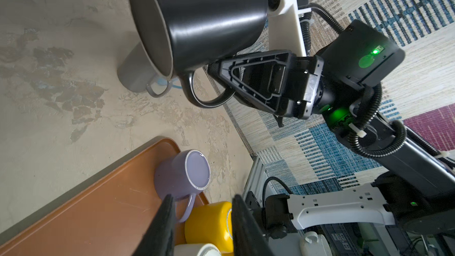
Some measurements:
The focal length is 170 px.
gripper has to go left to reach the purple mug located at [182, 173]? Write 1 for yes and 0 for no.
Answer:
1
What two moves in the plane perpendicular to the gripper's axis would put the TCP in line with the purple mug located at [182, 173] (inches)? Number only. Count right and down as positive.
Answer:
(-1.8, 6.1)
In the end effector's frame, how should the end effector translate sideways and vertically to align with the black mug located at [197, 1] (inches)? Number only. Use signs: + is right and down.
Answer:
(-0.2, -3.7)
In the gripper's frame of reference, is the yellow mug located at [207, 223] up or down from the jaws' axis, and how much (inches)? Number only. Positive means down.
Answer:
9.7
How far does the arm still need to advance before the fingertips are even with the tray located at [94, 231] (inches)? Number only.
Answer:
3.4
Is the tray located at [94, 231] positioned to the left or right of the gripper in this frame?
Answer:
left
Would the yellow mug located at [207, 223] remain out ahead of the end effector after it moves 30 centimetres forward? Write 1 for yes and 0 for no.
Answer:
0
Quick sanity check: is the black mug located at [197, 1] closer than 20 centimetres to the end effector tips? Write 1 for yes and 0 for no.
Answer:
1
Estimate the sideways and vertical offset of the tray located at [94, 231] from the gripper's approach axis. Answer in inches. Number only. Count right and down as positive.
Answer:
(-6.5, 6.9)
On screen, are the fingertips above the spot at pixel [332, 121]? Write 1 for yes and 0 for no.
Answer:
0
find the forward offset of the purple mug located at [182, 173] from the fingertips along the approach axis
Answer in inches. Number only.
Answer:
6.6
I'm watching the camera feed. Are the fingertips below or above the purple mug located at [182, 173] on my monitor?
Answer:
below
